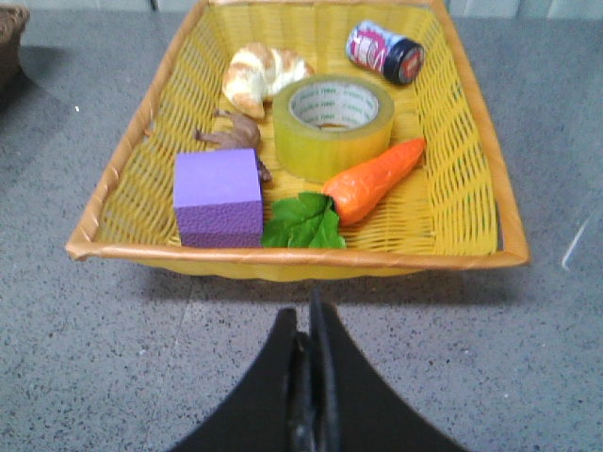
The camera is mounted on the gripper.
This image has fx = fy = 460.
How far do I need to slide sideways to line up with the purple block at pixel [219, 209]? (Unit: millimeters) It's 59 mm to the left.
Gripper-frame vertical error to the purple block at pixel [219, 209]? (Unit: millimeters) It's 37 mm down.
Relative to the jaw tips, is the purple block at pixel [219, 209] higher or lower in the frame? In the frame, the purple block at pixel [219, 209] appears higher than the jaw tips.
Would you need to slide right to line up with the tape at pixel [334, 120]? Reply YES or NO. YES
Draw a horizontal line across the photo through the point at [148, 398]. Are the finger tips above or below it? The finger tips appear above the point at [148, 398] in the photo.
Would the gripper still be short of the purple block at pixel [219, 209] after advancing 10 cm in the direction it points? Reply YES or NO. YES
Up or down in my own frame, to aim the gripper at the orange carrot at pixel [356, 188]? Shift down.
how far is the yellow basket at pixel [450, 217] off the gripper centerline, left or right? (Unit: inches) Something like 4.4 in to the right.
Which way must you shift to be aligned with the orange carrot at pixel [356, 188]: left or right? Right.
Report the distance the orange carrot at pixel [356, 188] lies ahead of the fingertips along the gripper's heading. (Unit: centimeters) Around 24.3 cm forward.
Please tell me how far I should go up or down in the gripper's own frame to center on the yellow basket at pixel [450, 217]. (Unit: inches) You'd move 2.2 in down.
